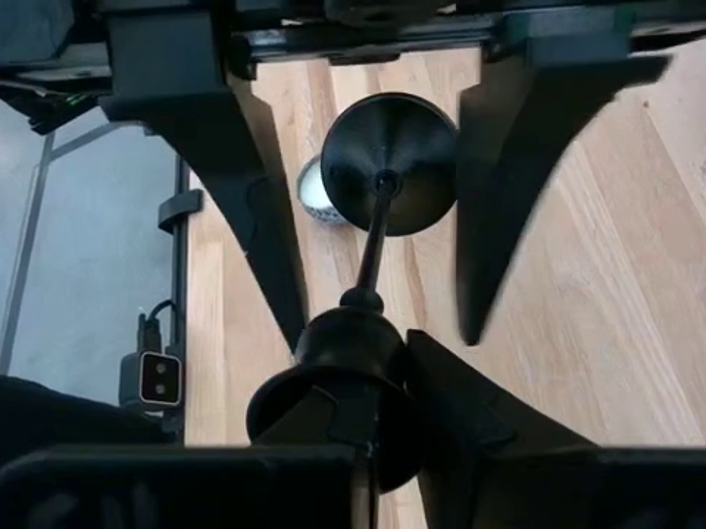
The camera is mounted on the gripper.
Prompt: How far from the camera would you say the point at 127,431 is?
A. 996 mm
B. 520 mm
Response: A

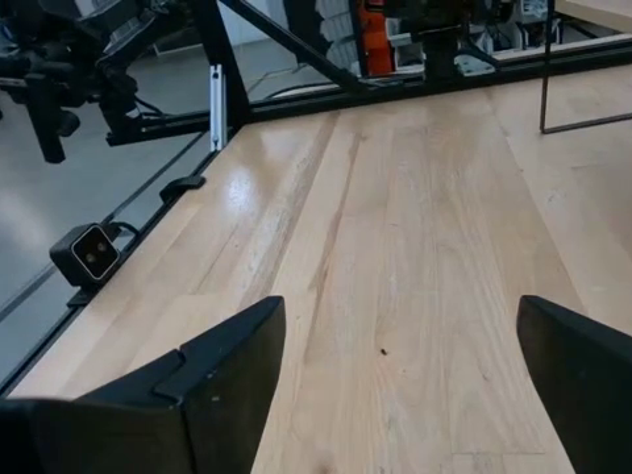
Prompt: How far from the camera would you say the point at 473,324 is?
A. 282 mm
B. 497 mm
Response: A

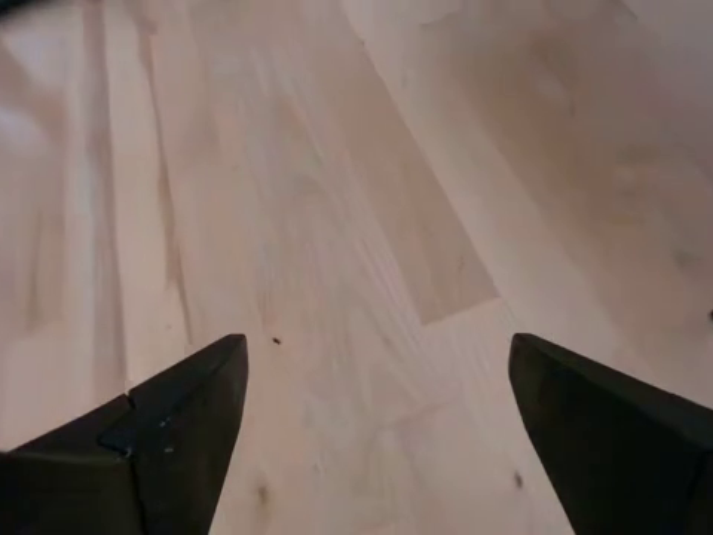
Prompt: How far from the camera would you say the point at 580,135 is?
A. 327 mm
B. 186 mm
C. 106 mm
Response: A

